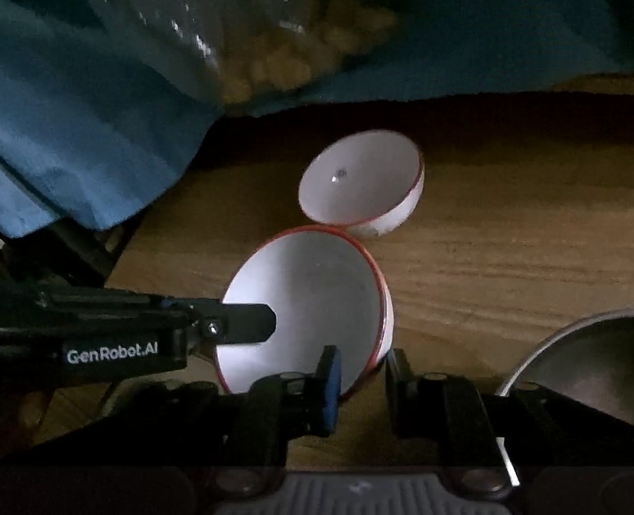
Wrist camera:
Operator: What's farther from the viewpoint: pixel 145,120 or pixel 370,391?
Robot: Pixel 145,120
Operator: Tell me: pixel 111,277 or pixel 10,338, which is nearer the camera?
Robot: Pixel 10,338
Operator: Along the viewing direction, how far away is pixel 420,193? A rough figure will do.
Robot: 255 mm
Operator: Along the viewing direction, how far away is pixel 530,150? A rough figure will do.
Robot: 257 mm
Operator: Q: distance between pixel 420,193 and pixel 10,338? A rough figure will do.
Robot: 230 mm
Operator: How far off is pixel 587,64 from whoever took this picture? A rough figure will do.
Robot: 177 mm
